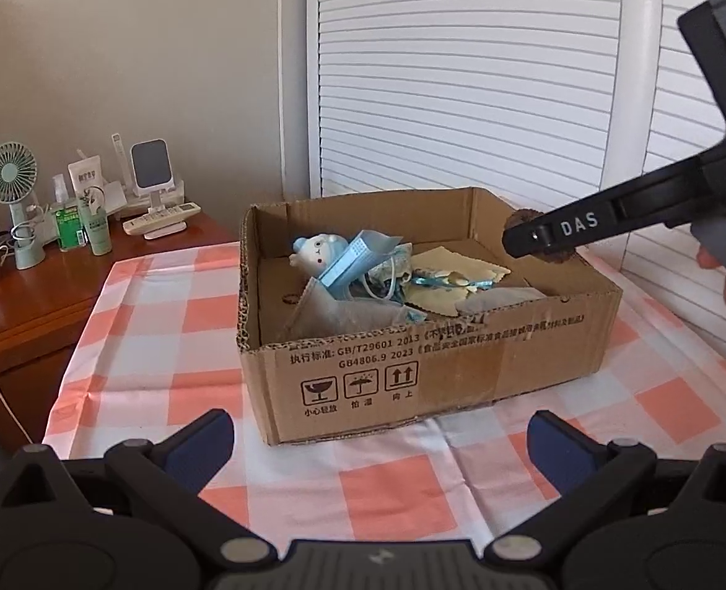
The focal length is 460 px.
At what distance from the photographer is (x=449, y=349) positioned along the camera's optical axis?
0.265m

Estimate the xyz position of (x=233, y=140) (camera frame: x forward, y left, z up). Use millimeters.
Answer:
(999, 302, 357)

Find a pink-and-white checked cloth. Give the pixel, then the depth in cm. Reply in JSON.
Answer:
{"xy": [386, 490], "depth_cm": 24.7}

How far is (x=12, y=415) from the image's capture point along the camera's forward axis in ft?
1.609

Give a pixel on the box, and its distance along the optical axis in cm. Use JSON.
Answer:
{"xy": [424, 360], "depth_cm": 26.4}

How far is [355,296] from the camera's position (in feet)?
1.194

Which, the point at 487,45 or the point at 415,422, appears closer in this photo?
the point at 415,422

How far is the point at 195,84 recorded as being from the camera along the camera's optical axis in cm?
88.8

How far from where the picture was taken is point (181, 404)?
306 millimetres

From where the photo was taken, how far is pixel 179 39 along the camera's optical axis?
2.684 ft

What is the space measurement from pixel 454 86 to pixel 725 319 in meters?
0.528

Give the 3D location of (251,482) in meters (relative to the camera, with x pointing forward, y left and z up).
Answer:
(0.253, 0.067, -0.111)

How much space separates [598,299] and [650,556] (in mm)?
258

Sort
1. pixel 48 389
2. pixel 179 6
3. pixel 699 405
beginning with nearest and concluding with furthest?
pixel 699 405, pixel 48 389, pixel 179 6

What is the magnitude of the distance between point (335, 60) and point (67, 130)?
58.8 cm

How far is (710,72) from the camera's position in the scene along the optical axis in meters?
0.115

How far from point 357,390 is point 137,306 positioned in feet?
0.892

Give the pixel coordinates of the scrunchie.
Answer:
(557,259)

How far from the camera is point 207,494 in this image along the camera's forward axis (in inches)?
9.57
